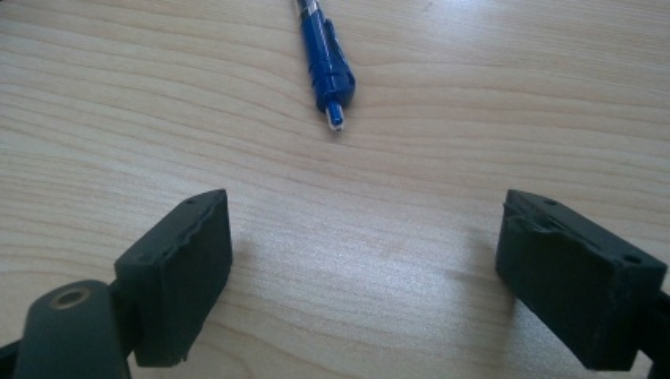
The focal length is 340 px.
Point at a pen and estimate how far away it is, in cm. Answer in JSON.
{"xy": [324, 60], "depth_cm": 13.1}
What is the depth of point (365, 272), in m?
0.102
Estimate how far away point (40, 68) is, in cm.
14.3
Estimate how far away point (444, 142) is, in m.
0.124
